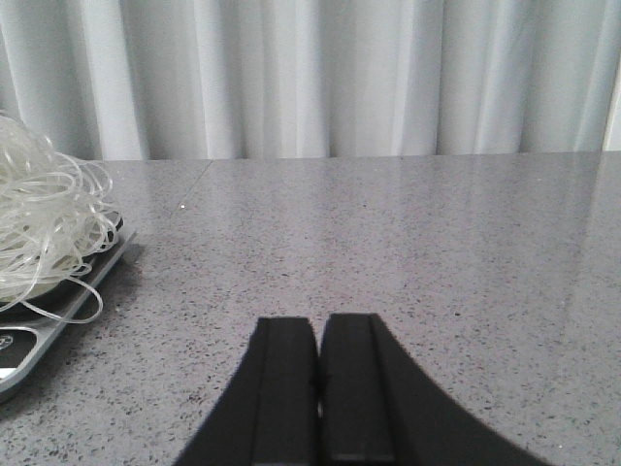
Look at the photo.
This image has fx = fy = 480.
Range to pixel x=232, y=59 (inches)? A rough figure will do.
26 in.
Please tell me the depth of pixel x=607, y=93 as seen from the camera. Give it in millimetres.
668 mm.
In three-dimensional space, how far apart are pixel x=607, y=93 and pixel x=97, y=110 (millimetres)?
717 mm.
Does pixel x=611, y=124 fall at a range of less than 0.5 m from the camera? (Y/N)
N.
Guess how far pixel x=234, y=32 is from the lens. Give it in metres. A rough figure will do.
0.65 m.
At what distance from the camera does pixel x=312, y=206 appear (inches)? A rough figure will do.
20 in.
